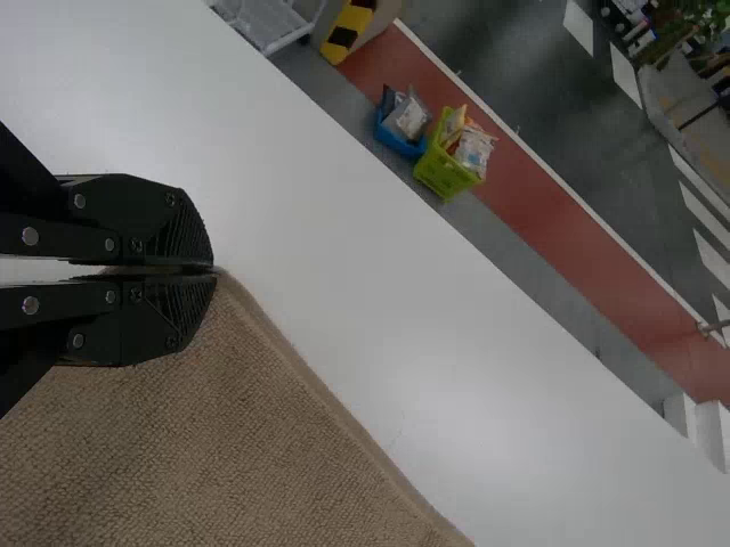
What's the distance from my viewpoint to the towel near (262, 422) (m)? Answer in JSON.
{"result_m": 0.21}

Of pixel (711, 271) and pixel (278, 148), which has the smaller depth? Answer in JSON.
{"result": "pixel (278, 148)"}

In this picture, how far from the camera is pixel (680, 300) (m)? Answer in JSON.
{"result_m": 3.03}

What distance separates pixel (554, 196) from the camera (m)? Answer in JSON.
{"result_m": 2.65}

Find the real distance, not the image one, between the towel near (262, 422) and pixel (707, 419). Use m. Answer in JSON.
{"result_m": 2.41}

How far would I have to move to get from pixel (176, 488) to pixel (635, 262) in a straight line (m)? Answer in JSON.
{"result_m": 3.25}

